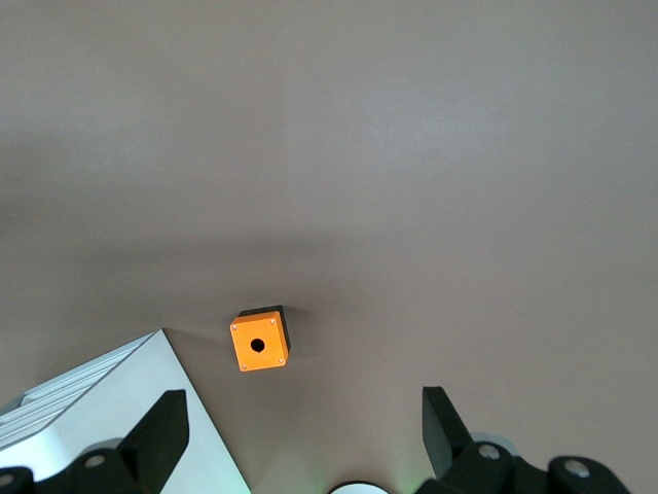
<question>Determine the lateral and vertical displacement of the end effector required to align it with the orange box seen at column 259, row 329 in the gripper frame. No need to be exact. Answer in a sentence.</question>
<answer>It's 9 centimetres to the left and 11 centimetres down in the gripper's frame.</answer>
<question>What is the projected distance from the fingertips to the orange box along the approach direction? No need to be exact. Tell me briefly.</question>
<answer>Still 42 centimetres.</answer>
